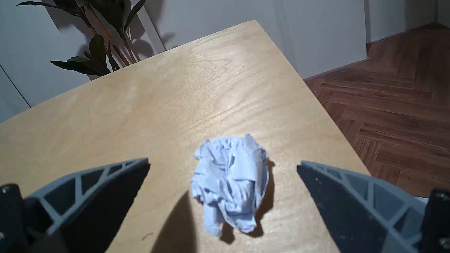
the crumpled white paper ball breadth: 1.6 inches
